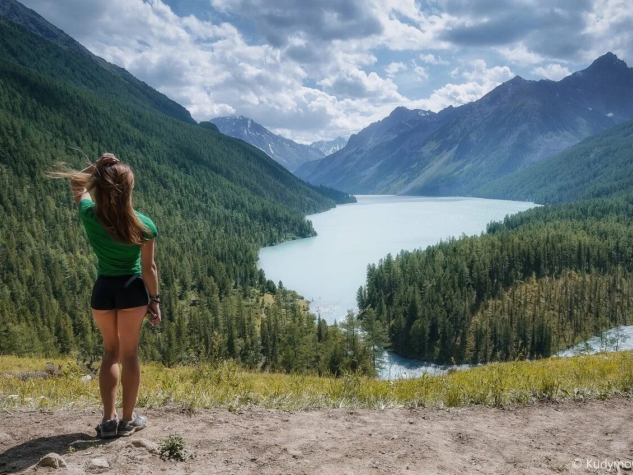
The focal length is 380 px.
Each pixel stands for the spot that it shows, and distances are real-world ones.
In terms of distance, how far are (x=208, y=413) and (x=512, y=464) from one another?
565cm

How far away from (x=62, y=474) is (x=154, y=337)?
69337 mm

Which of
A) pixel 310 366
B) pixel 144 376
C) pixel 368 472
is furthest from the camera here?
pixel 310 366

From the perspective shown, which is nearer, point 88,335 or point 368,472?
point 368,472

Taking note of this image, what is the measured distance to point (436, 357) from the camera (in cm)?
7781

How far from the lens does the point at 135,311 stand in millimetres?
6285

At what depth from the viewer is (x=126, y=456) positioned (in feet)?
19.2

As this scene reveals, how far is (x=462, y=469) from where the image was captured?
592cm

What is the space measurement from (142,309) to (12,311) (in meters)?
92.0

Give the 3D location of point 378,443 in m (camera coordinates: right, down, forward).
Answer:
(1.12, 3.70, 6.75)

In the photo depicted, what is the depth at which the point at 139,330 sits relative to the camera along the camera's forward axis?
6.62 meters

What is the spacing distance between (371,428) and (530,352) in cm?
8240

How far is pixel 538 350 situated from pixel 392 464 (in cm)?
8484

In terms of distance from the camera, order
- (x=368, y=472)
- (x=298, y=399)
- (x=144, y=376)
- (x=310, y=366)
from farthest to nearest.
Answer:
(x=310, y=366) > (x=144, y=376) > (x=298, y=399) > (x=368, y=472)

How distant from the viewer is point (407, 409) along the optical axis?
336 inches

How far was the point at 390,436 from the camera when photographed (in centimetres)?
705

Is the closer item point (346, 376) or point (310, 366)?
point (346, 376)

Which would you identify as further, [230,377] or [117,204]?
[230,377]

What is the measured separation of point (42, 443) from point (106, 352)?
69.7 inches

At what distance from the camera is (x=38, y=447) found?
623cm

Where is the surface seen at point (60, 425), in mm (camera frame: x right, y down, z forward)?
(-4648, 3440, 7123)

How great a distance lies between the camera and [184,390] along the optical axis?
8757 millimetres

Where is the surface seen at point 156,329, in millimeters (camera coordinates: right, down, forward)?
(-33016, 19101, 80359)
